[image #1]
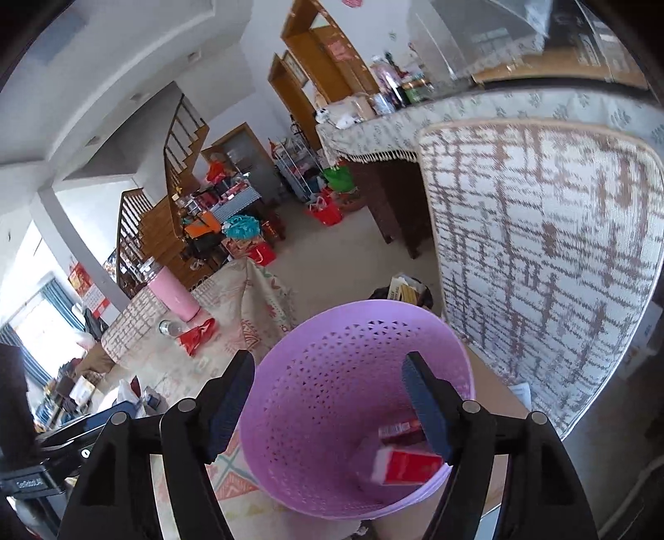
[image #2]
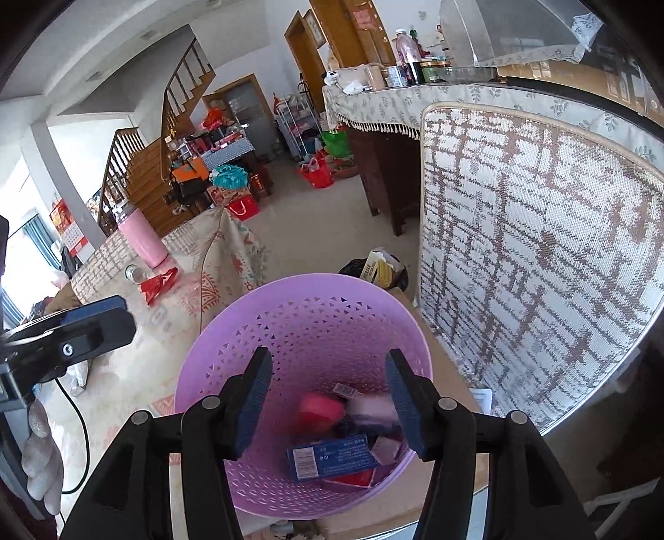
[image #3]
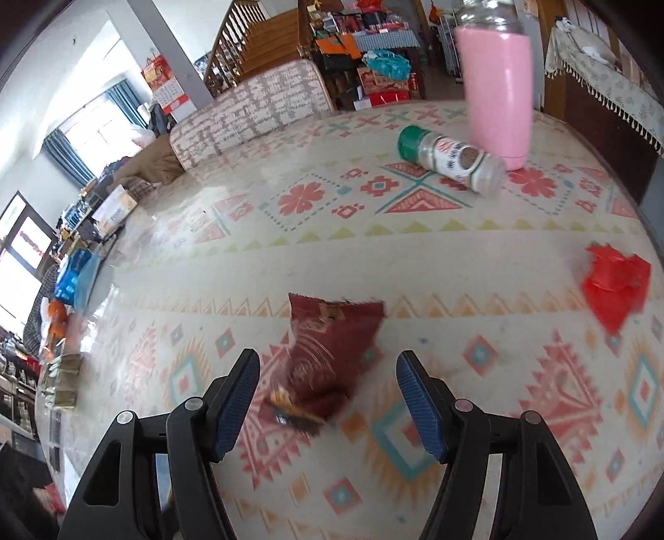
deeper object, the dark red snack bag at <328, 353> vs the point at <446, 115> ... the point at <446, 115>
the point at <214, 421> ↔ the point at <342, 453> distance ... 4 inches
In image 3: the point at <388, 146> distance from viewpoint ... 11 inches
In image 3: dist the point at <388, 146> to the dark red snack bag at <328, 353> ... 10 inches
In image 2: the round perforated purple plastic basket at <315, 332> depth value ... 11 inches
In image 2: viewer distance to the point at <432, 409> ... 3 inches
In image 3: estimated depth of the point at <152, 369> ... 8 inches
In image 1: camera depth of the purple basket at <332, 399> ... 12 inches
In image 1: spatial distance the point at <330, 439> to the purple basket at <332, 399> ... 2 inches
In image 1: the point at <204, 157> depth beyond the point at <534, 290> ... 137 inches
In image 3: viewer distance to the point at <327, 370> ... 5 inches
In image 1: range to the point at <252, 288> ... 21 inches
